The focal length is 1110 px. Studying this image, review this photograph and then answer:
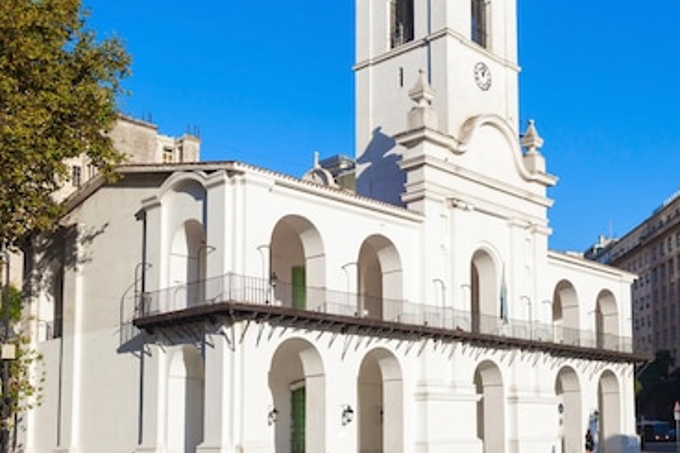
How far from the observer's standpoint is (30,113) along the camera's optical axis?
3323 cm

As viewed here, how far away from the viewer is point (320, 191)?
121 ft

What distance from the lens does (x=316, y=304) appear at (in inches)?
1449

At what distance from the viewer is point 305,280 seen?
39.6 m

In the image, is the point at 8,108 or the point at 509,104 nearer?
the point at 8,108

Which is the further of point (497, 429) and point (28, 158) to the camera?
point (497, 429)

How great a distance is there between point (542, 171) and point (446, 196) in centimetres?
722

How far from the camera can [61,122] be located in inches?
1387

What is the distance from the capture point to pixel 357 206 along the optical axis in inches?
1510

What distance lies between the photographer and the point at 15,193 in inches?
1347

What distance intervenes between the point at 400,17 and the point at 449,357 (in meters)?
15.7

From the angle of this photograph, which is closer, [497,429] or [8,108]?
[8,108]

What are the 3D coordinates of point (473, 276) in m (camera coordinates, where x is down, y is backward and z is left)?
(2.10, -46.65, -5.64)

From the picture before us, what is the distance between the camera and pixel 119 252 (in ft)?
129

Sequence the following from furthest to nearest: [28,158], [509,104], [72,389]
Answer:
[509,104] → [72,389] → [28,158]

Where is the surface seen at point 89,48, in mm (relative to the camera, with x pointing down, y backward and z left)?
(-5726, -36085, 8062)

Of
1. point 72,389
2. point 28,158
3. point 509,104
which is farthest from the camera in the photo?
point 509,104

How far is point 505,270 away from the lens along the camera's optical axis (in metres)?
45.2

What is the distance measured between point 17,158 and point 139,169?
5733 millimetres

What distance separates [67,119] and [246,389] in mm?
10264

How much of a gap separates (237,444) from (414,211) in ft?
40.4

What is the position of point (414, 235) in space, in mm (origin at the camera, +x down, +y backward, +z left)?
(339, -40931, -2762)

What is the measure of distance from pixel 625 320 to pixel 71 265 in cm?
2726
